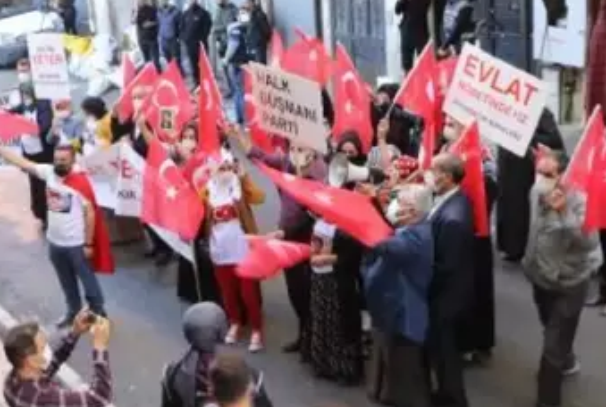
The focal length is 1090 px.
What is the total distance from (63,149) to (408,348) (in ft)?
10.7

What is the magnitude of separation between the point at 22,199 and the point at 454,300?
8147 mm

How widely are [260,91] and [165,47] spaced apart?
33.1ft

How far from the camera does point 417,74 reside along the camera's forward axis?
899 cm

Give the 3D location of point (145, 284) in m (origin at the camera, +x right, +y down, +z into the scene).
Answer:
(-1.47, 0.76, 10.12)

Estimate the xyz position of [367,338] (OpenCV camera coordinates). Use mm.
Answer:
(465, 981, 7964)

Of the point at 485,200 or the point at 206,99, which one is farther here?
the point at 206,99

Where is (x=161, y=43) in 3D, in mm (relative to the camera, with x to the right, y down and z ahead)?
(-2430, -2754, 18700)

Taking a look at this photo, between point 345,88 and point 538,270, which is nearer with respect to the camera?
point 538,270

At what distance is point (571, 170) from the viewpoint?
6782mm

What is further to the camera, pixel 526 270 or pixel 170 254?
pixel 170 254

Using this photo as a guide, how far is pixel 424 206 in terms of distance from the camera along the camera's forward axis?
6.58 meters

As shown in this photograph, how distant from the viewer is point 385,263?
645 cm

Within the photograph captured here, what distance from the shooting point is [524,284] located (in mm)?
9169

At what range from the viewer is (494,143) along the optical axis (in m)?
8.50

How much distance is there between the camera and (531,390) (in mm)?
7486

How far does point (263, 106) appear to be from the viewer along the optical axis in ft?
29.0

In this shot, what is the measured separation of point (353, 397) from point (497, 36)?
25.6 feet

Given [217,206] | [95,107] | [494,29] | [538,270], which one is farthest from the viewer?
[494,29]

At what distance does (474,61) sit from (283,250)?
1988 millimetres

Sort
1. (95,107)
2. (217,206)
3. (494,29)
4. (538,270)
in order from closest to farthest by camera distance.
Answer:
(538,270) → (217,206) → (95,107) → (494,29)

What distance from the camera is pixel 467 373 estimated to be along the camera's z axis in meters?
7.75

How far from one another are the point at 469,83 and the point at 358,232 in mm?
2000
